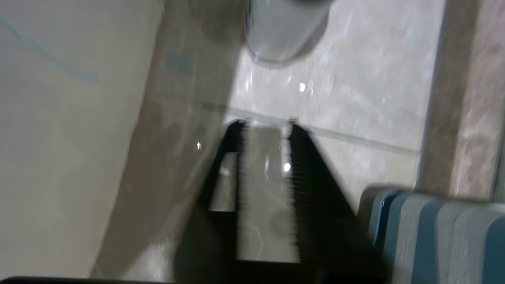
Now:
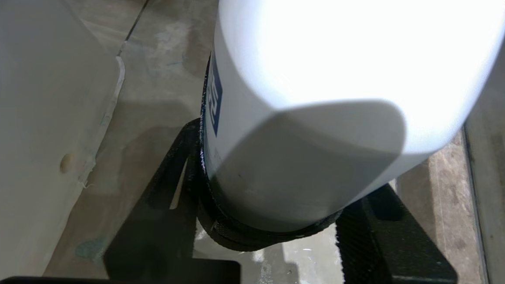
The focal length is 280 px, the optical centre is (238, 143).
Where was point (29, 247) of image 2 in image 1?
[136, 51]
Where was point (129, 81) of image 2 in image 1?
out of view
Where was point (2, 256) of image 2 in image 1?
[125, 49]
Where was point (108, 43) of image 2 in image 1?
out of view
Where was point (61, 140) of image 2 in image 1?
out of view
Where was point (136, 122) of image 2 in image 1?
out of view
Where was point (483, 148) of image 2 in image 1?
out of view
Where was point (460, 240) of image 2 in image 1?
[497, 45]
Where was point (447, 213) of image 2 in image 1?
[491, 21]
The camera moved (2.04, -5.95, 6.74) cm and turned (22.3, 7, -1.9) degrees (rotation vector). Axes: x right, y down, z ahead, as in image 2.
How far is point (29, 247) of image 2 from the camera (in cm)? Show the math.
In image 1: (136, 51)
Lens distortion: small
Corrected for the turn = (136, 51) rotated by (-22.3, -7, 1.9) degrees = (103, 158)
Parallax in y = 158 − 247 = -89 px
Pixels from centre = 158 − 143 = 15 px
Depth = (focal length × move down − pixels from centre × move ahead) / parallax = (280 × (-5.95) − 15 × 6.74) / (-89) = (-1666 − 101.1) / (-89) = -1767.1 / (-89) = 19.9 cm
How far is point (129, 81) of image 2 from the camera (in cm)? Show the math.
In image 1: out of view, so can't triangulate
Estimated depth ≈ 29.4 cm
